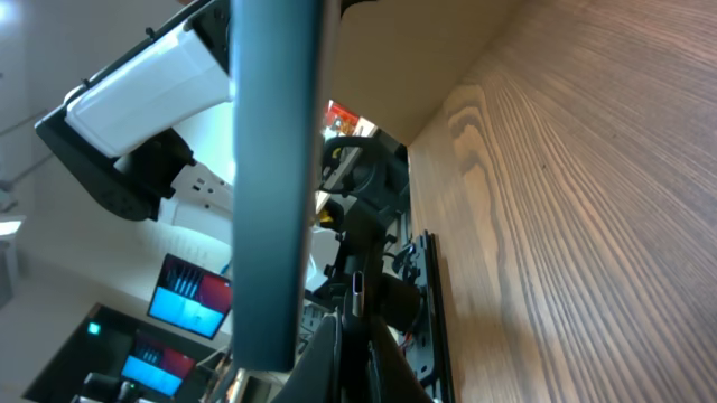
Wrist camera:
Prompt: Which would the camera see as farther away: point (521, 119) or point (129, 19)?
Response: point (129, 19)

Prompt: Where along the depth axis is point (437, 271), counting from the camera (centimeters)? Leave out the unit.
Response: 52

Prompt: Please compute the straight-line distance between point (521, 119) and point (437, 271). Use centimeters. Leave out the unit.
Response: 25

